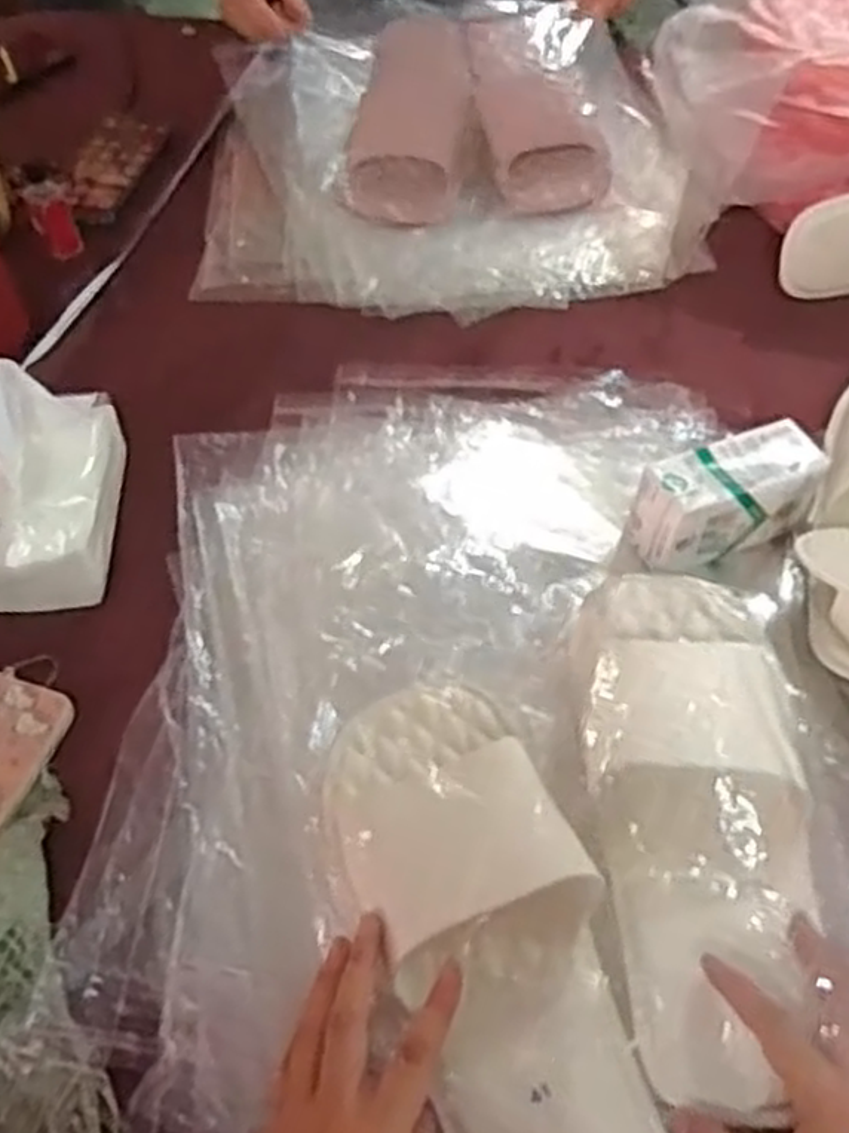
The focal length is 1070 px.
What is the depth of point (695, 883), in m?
0.485
